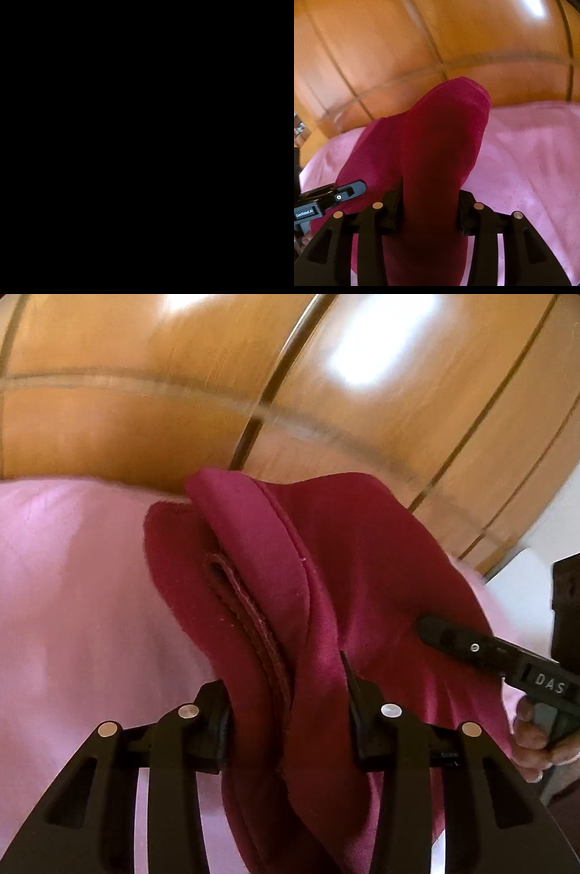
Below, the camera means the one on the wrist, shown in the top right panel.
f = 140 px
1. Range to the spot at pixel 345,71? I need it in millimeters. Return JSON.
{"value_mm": 399}
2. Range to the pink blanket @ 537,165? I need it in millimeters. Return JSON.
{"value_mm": 184}
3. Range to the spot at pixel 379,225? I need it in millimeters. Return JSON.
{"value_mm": 62}
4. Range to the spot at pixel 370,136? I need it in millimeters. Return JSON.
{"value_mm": 189}
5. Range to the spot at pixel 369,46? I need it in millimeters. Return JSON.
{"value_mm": 313}
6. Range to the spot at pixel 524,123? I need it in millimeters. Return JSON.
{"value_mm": 252}
